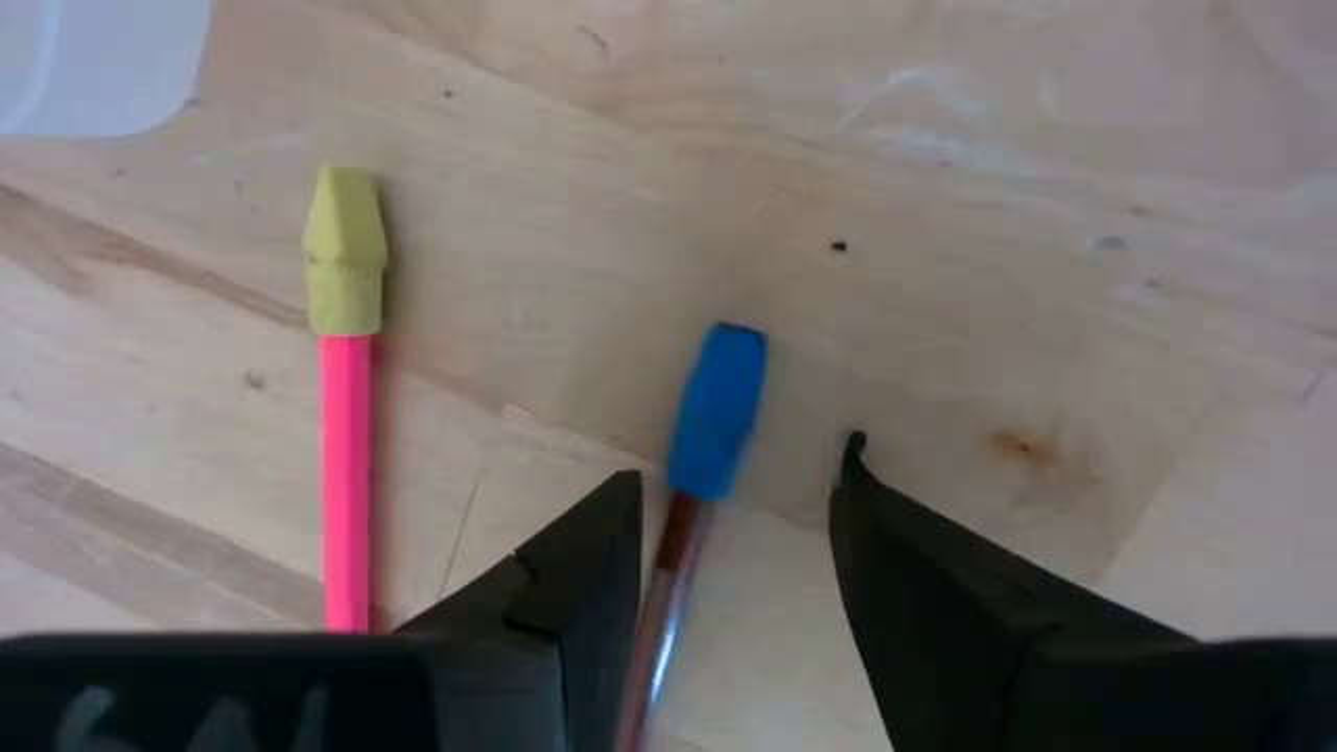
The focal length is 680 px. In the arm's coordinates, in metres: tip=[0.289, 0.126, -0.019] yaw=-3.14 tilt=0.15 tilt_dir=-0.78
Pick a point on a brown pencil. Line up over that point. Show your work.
Brown pencil: pixel (673, 565)
Spot straight below the gripper: (737, 494)
Offset right in the image ≈ -0.009 m
Offset up in the image ≈ -0.010 m
Image right, in the arm's axes = (cos(yaw), sin(yaw)) = (cos(-3.14), sin(-3.14)) = (-1.000, -0.002)
Image up, in the arm's axes = (-sin(yaw), cos(yaw)) = (0.002, -1.000)
Move = offset right × image right + offset up × image up = -0.009 × (-1.000, -0.002) + (-0.010) × (0.002, -1.000) = (0.009, 0.010) m
Goal = tip + move = (0.289, 0.126) + (0.009, 0.010) = (0.298, 0.136) m
Length of the move = √(0.009² + 0.010²) = 0.013 m
Already lined up (within 0.02 m)? 0.013 < 0.02, so yes
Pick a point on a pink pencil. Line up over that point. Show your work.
Pink pencil: pixel (343, 452)
Spot straight below the gripper: (737, 494)
Offset right in the image ≈ -0.060 m
Offset up in the image ≈ 0.008 m
Image right, in the arm's axes = (cos(yaw), sin(yaw)) = (cos(-3.14), sin(-3.14)) = (-1.000, -0.002)
Image up, in the arm's axes = (-sin(yaw), cos(yaw)) = (0.002, -1.000)
Move = offset right × image right + offset up × image up = -0.060 × (-1.000, -0.002) + 0.008 × (0.002, -1.000) = (0.060, -0.008) m
Goal = tip + move = (0.289, 0.126) + (0.060, -0.008) = (0.349, 0.118) m
Length of the move = √(0.060² + (-0.008)²) = 0.061 m
Already lined up (within 0.02 m)? 0.061 ≥ 0.02, so no
